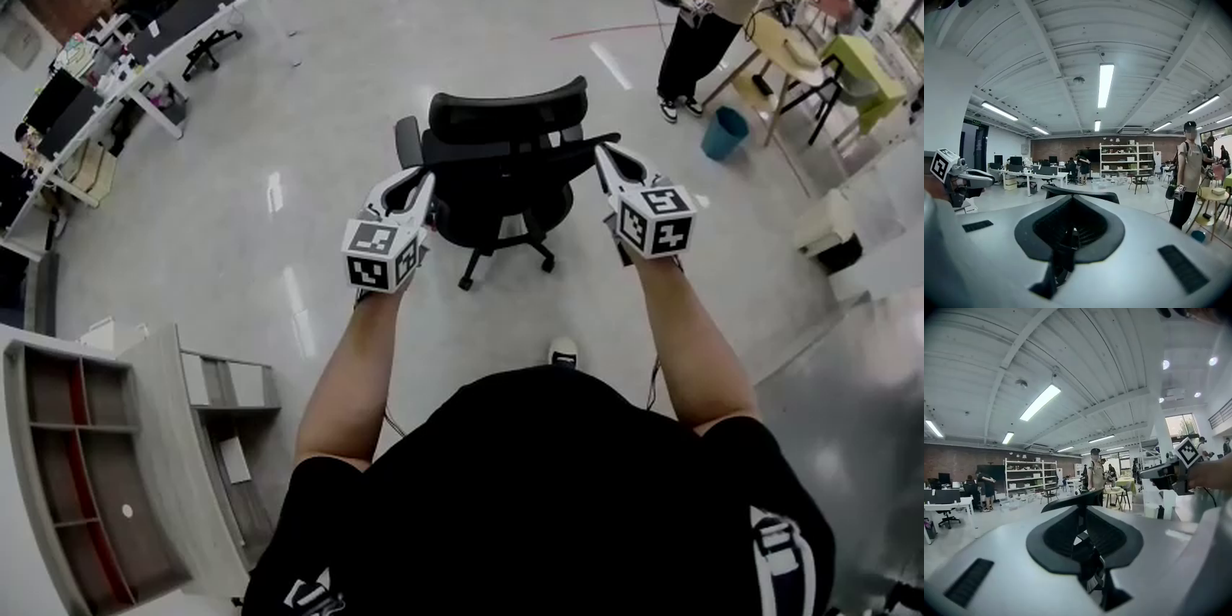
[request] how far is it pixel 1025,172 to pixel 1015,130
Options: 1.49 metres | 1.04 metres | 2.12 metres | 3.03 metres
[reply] 3.03 metres
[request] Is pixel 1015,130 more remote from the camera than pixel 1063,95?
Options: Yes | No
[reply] Yes
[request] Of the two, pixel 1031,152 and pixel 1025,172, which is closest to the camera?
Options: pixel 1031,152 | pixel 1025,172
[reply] pixel 1025,172
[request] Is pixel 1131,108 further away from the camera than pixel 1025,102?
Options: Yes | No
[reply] Yes
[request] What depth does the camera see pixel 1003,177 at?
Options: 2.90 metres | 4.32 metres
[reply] 2.90 metres
